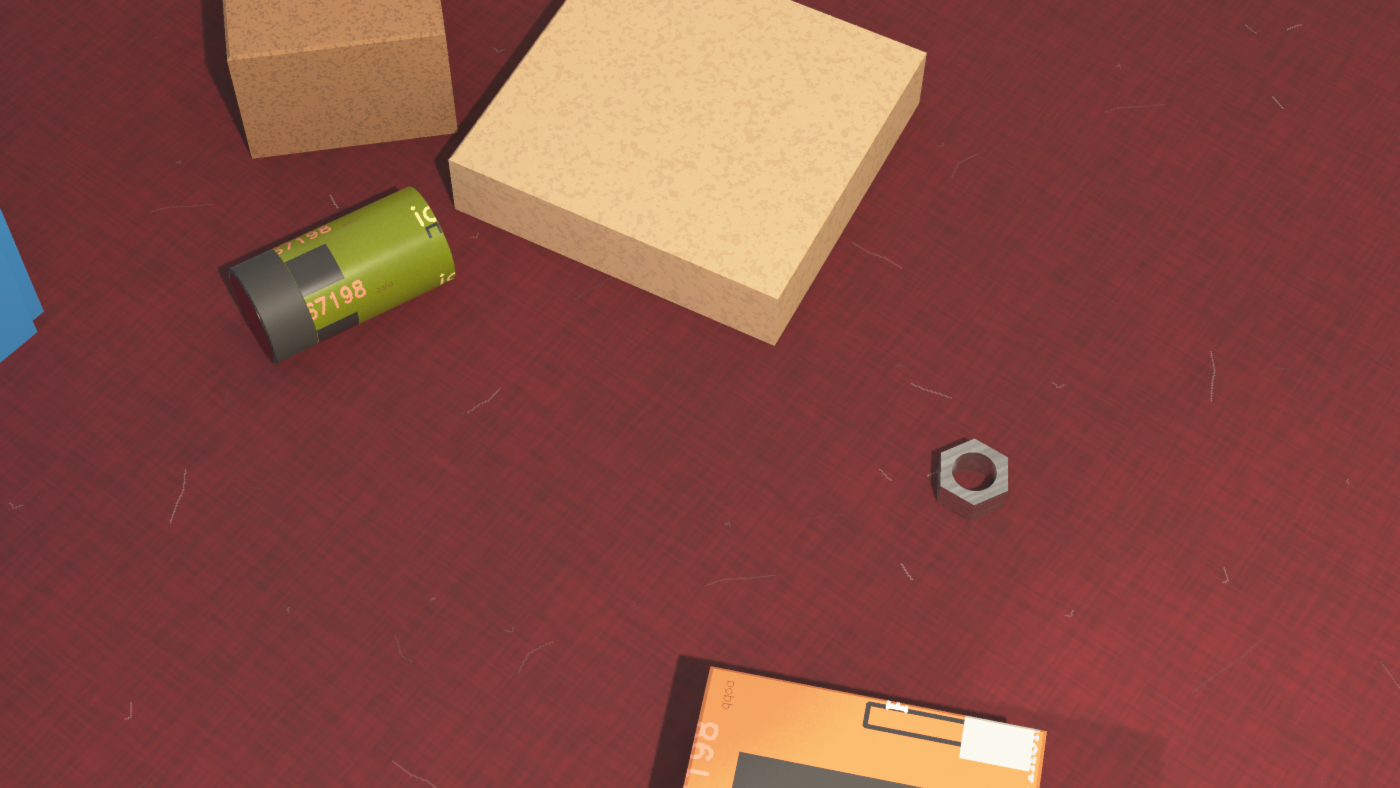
In this image, the depth of the battery at pixel (342, 274) is roughly 21 inches.
The nut at pixel (977, 462) appears at a camera distance of 21 inches.
The distance from the camera to the box at pixel (692, 146) comes out to 22 inches.
The surface at (879, 377) has a depth from the camera of 22 inches.
Along the camera's viewing axis, the surface at (1274, 778) is 19 inches out.
Along the camera's viewing axis, the surface at (761, 116) is 22 inches out.
The depth of the surface at (723, 20) is 23 inches.
From where the picture was taken, the surface at (1379, 562) is about 21 inches away.
